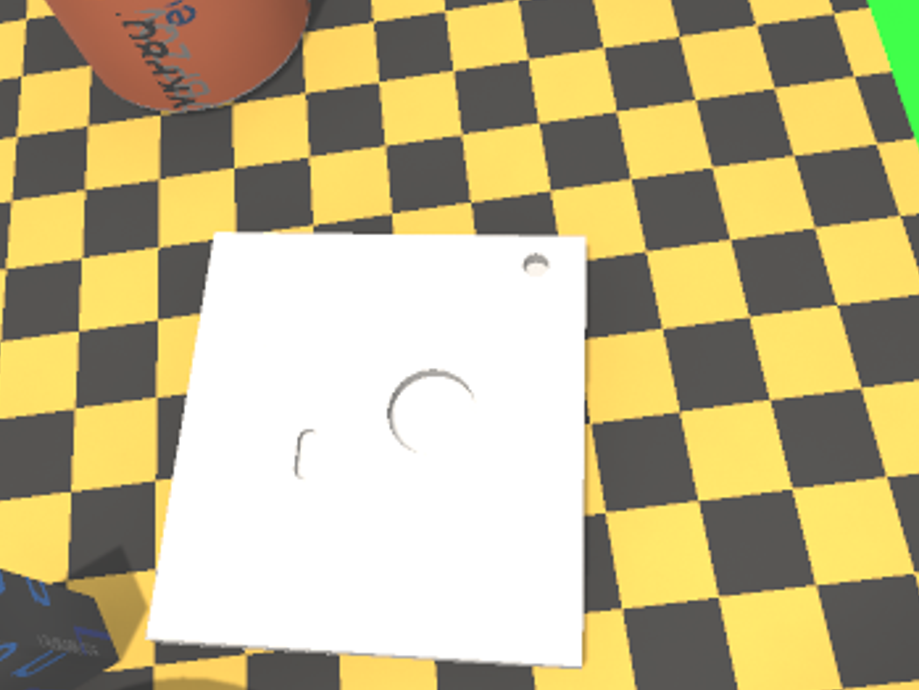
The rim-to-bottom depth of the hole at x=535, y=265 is 0.6 centimeters.
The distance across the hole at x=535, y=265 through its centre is 0.7 centimeters.
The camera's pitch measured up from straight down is 21°.
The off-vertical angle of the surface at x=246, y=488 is 90°.
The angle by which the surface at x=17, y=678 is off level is 90°.
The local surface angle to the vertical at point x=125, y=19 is 0°.
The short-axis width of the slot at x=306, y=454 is 0.5 centimeters.
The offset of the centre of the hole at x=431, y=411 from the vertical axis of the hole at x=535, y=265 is 4.8 centimeters.
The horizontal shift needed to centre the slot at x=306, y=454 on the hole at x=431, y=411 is 3.3 centimeters.
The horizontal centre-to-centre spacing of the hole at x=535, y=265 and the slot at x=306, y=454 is 7.7 centimeters.
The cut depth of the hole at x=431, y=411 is 0.6 centimeters.
